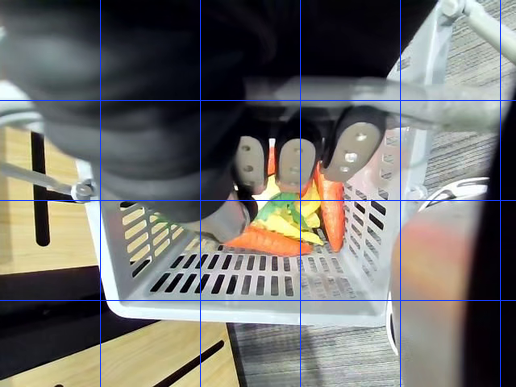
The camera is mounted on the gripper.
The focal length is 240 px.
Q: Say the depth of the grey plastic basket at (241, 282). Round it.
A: 29 cm
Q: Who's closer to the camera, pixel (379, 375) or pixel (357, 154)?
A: Pixel (357, 154)
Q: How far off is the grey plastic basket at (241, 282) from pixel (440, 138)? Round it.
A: 60 cm
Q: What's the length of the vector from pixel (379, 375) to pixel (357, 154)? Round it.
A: 84 cm
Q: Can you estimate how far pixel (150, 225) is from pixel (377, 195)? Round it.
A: 25 cm
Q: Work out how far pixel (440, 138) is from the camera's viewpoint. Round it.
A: 58 cm
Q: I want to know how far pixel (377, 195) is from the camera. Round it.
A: 25 cm
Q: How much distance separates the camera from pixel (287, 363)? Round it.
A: 79 cm
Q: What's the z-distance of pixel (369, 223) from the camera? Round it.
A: 27 cm
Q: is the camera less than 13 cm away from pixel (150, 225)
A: No
